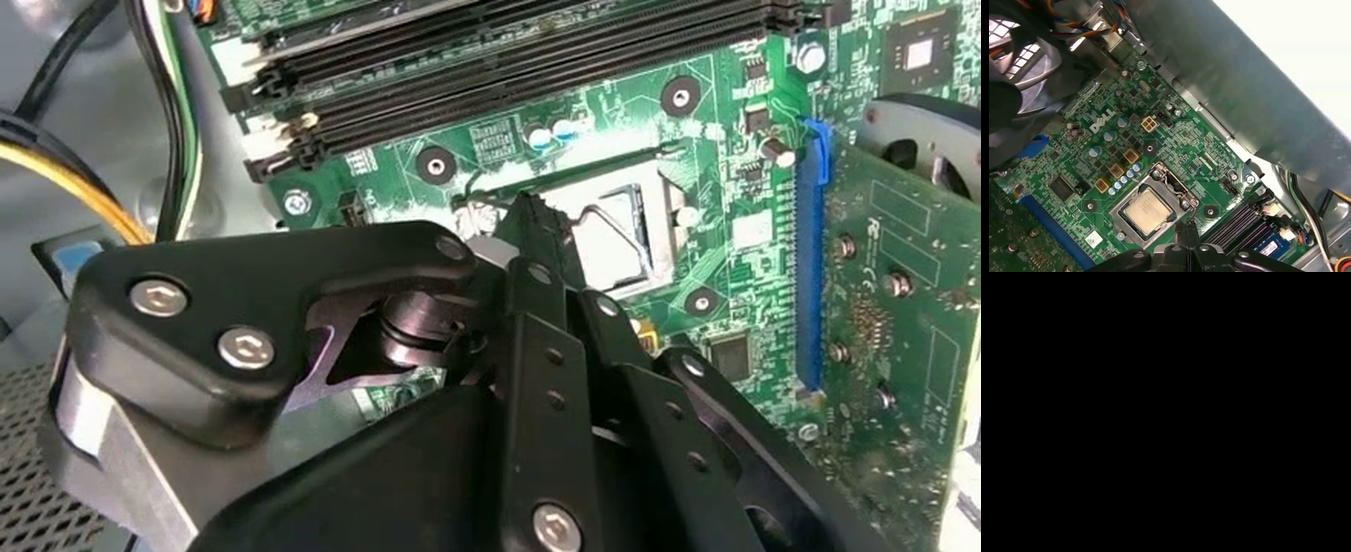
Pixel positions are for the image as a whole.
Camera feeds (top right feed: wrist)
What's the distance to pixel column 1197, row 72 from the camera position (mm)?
About 115 mm from the camera.
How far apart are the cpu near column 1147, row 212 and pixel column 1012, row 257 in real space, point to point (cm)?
The distance is about 9.8 cm.
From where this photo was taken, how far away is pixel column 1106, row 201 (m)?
0.199 m from the camera.
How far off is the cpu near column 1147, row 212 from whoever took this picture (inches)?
Around 7.5 in.
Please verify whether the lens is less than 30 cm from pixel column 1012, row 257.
Yes
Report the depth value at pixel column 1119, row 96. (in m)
That's 0.189 m.
